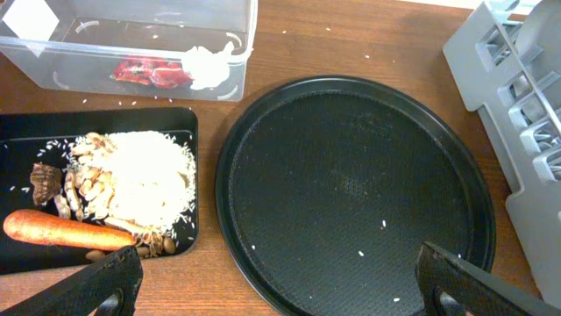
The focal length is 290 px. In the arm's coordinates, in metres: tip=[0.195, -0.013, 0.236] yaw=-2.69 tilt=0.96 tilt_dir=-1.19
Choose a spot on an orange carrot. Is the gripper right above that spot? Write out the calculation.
Orange carrot: pixel (66, 230)
Where the gripper would land: (255, 296)
Error right in the image ≈ -0.203 m
Error up in the image ≈ 0.058 m
Image right, in the arm's axes = (cos(yaw), sin(yaw)) = (cos(-2.69), sin(-2.69)) = (-0.900, -0.436)
Image up, in the arm's axes = (-sin(yaw), cos(yaw)) = (0.436, -0.900)
Move = error right × image right + error up × image up = -0.203 × (-0.900, -0.436) + 0.058 × (0.436, -0.900) = (0.208, 0.036) m
New position = tip + move = (0.195, -0.013) + (0.208, 0.036) = (0.403, 0.023) m
Length of the move = √(0.208² + 0.036²) = 0.211 m
Lined up (within 0.02 m)? 0.211 ≥ 0.02, so no
